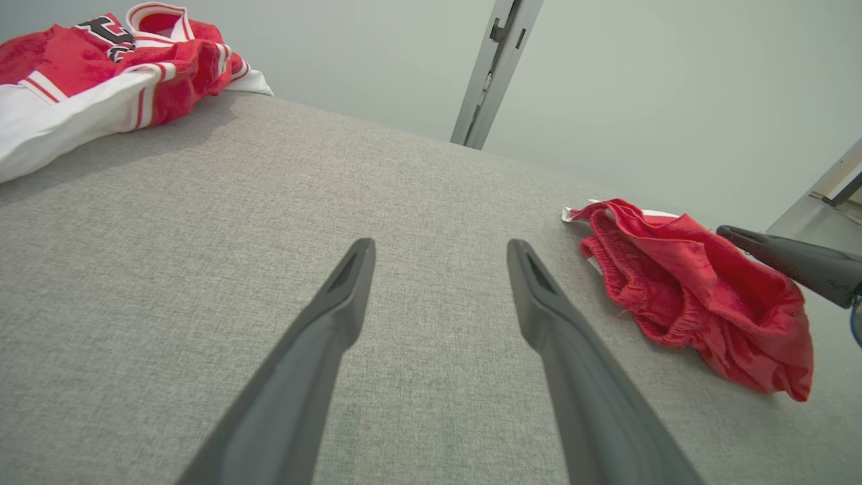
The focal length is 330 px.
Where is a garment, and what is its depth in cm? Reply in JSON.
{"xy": [710, 302], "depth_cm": 19.6}
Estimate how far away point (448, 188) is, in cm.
31.2
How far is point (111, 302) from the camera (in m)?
0.15
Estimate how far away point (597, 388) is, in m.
0.06
